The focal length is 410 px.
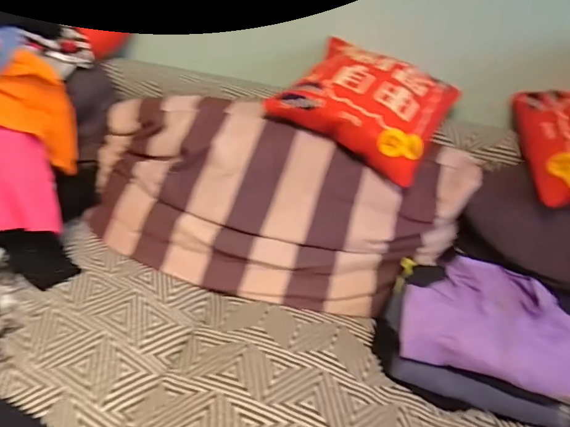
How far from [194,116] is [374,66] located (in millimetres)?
409

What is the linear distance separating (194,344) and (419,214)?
52.4cm

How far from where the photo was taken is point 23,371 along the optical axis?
0.686m

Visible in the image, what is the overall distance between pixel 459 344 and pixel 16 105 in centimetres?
96.5

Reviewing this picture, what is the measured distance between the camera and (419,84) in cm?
83.5

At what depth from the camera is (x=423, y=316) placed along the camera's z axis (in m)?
0.735

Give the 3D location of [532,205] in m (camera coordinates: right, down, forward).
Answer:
(0.496, -0.015, 0.822)

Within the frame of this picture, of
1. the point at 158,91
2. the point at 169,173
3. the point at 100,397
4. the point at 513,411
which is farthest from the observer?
the point at 158,91

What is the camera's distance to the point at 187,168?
88.7 centimetres

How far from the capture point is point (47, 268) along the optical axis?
86.4 centimetres

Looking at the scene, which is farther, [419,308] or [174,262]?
[174,262]

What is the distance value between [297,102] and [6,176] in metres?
0.585

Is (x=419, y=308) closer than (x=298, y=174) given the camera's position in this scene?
Yes

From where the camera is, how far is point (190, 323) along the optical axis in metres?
0.823

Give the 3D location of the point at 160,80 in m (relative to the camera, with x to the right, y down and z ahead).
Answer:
(-0.346, -0.368, 1.131)

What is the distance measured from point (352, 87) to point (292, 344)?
0.524m

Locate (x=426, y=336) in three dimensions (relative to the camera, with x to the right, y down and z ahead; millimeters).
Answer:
(252, 219, 727)

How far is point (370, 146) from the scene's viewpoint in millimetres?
815

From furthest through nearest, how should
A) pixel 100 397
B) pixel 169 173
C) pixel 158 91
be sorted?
pixel 158 91, pixel 169 173, pixel 100 397

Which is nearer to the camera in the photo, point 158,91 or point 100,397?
point 100,397

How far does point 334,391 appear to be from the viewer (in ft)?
2.334

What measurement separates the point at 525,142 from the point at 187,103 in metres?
0.744

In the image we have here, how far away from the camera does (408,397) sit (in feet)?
2.440
